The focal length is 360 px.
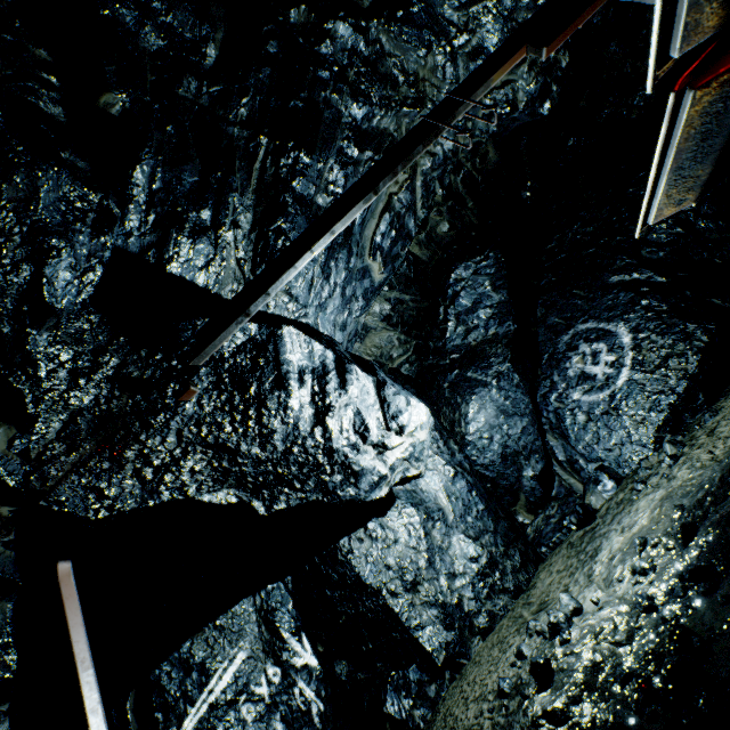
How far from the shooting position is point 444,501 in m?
7.86

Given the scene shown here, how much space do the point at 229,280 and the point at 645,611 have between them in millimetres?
5814

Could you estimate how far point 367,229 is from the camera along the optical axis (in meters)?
6.35

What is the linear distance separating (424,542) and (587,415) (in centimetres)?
454

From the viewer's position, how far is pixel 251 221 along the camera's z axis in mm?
4363

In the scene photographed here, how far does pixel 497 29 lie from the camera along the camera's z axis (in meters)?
4.65

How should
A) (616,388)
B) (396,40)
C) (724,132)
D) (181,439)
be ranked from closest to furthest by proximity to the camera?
1. (724,132)
2. (181,439)
3. (396,40)
4. (616,388)

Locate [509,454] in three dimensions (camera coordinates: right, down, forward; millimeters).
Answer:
(3444, 2137, 8711)

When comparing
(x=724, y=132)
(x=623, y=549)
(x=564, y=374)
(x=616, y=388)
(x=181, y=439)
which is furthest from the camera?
(x=564, y=374)

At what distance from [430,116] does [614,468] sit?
753 centimetres

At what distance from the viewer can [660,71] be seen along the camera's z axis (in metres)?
1.69

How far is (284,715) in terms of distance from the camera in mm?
5211

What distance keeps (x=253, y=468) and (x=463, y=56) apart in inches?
233

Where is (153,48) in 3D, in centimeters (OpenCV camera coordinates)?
(-191, -285, 329)

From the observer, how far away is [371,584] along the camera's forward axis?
20.6 feet

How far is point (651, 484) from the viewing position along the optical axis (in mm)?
5742

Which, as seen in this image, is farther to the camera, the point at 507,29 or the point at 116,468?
the point at 507,29

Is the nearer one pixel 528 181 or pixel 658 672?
pixel 658 672

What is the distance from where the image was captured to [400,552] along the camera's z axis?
679 centimetres

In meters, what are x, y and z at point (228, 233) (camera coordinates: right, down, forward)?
(-1.55, -1.50, 4.15)

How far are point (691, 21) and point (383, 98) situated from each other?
14.1ft

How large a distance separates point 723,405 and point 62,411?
8571mm

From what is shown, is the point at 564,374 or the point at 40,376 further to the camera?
the point at 564,374
